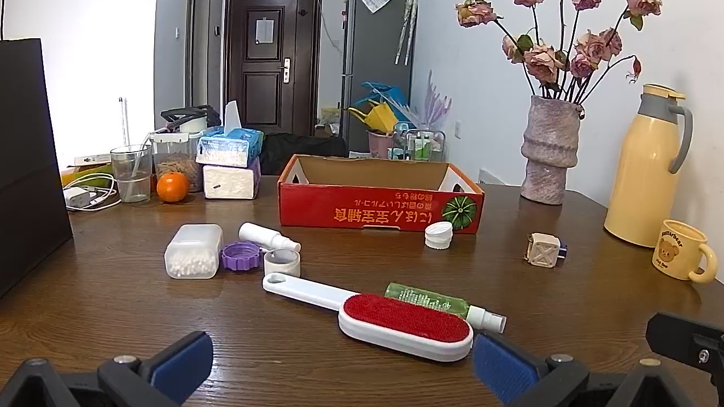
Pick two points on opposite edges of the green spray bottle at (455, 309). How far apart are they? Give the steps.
Physical size: about 12.9 cm
Opposite edges: (388, 285), (504, 327)
Size in the image = sqrt((504 - 388)^2 + (327 - 285)^2) = 123 px
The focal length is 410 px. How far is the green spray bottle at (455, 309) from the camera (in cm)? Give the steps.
Depth = focal length * physical size / size in the image = 410 * 12.9 / 123 = 43.0 cm
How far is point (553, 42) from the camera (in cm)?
116.7
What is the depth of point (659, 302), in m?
0.451
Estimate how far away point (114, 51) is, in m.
2.447
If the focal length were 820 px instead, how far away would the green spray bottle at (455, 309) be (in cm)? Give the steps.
Depth = focal length * physical size / size in the image = 820 * 12.9 / 123 = 86.0 cm
